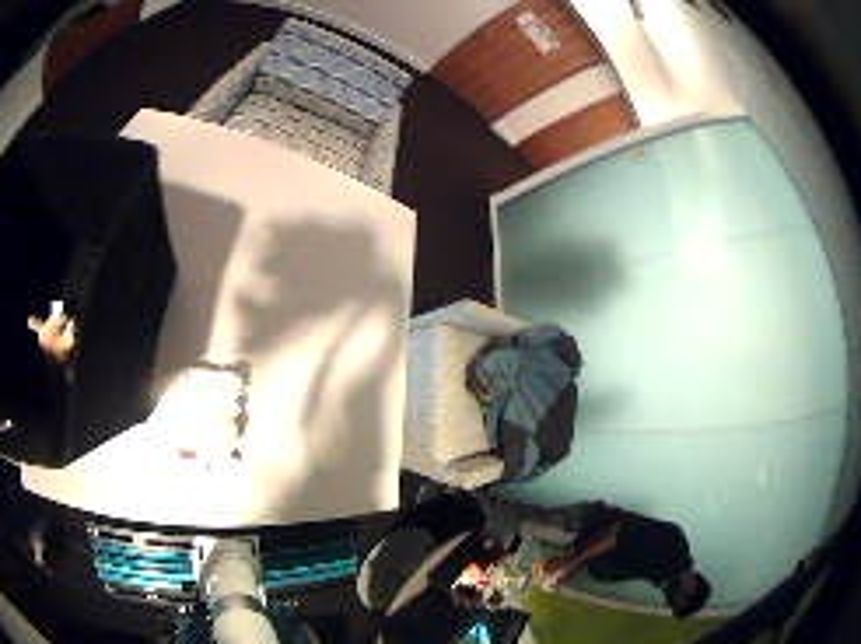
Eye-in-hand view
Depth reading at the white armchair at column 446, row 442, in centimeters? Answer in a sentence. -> The depth is 112.8 centimetres.
